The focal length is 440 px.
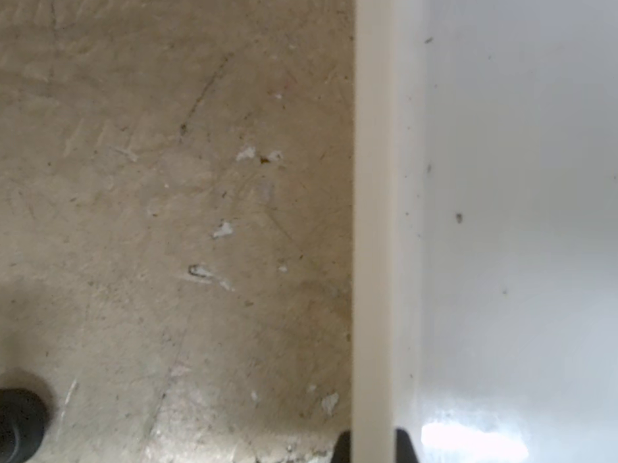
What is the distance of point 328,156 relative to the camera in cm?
12.1

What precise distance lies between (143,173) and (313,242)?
0.047 metres

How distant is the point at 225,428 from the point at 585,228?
11.4cm

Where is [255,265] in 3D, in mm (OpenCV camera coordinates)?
(-14, 8, 125)

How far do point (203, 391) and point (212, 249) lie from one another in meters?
0.036

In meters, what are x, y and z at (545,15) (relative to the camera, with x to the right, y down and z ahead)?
(0.065, -0.055, 0.111)

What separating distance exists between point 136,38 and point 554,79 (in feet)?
0.368

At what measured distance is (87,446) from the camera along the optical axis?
13.0 centimetres

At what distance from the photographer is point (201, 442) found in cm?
13.0

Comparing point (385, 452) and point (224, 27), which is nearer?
point (385, 452)

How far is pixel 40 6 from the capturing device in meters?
0.118

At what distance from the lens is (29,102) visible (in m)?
0.120

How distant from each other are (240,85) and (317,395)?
8.2 cm

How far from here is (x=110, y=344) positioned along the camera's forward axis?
0.127m

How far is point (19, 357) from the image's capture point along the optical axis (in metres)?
0.127

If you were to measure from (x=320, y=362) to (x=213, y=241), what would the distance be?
43 mm

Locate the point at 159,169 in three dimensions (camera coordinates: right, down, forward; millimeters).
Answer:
(-38, -16, 122)

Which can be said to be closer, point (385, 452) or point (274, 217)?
point (385, 452)

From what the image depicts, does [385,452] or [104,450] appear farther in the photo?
[104,450]

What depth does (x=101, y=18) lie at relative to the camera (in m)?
0.118

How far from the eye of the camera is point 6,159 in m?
0.122
